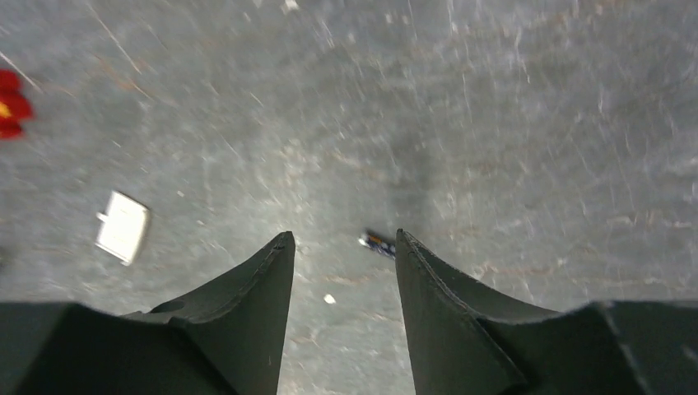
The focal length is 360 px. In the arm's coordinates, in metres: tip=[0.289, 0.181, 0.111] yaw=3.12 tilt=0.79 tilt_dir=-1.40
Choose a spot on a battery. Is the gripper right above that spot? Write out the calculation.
Battery: pixel (371, 240)
Spot straight below the gripper: (371, 207)
Offset right in the picture ≈ -0.001 m
Offset up in the picture ≈ -0.023 m
Picture right, in the arm's axes = (cos(yaw), sin(yaw)) = (cos(3.12), sin(3.12)) = (-1.000, 0.022)
Picture up, in the arm's axes = (-sin(yaw), cos(yaw)) = (-0.022, -1.000)
Move = offset right * picture right + offset up * picture up = -0.001 * (-1.000, 0.022) + (-0.023) * (-0.022, -1.000) = (0.002, 0.023) m
New position = tip + move = (0.289, 0.181) + (0.002, 0.023) = (0.291, 0.204) m
Distance to move = sqrt(0.002^2 + 0.023^2) = 0.023 m
Lined up (within 0.02 m)? 0.023 >= 0.02, so no
